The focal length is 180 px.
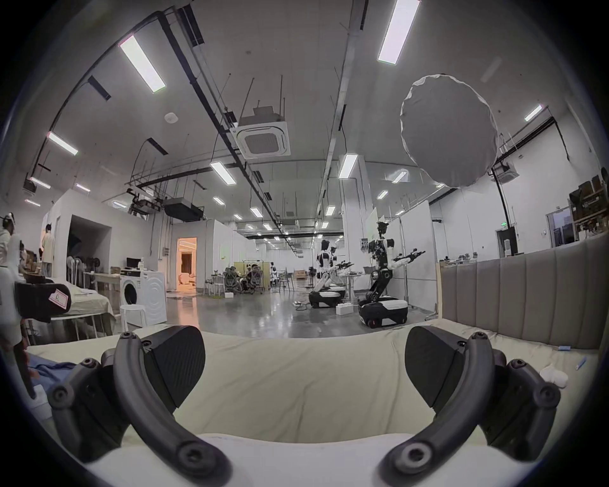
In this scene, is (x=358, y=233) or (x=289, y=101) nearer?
(x=289, y=101)

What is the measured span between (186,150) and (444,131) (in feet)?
24.046

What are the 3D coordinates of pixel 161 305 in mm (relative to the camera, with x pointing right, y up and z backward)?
(-2285, -989, -2196)

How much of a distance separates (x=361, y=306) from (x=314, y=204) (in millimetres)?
7149

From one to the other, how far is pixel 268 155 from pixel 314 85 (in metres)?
2.392

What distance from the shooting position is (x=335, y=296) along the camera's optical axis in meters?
3.869

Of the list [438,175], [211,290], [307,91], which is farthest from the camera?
[211,290]

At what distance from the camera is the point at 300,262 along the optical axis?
326.56 inches

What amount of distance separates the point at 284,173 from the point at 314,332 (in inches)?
274.45

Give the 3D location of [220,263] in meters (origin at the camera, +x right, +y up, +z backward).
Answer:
(-3.615, -0.854, -7.230)

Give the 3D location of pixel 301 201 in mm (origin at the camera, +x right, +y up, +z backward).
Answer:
(-151, 2145, -8985)

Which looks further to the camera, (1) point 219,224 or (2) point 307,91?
(1) point 219,224

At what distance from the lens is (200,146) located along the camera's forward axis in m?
5.136

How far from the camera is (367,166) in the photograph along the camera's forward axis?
7.197m

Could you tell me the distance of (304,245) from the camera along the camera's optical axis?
331.55 inches

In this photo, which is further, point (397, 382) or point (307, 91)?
point (307, 91)

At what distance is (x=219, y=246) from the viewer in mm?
7313

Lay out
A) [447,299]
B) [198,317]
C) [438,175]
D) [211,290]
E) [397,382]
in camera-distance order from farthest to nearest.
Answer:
[211,290] → [198,317] → [438,175] → [447,299] → [397,382]

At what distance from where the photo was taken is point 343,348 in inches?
29.90

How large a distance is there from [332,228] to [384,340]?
316.34 inches

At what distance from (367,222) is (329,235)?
3824 mm

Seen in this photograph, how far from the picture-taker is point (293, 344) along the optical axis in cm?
85.8

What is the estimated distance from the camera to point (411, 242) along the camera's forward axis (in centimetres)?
292.7
